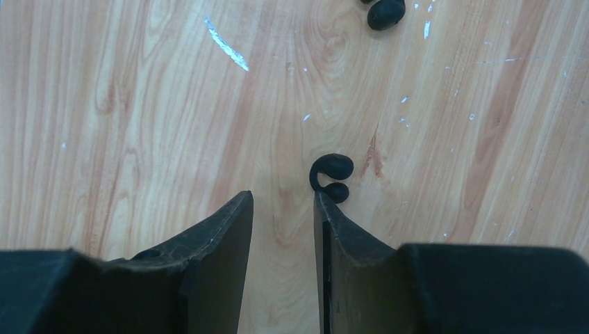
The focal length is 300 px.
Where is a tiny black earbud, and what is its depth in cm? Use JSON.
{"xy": [383, 14], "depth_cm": 14.4}
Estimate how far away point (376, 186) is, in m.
0.169
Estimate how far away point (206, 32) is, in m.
0.153
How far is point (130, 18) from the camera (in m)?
0.150
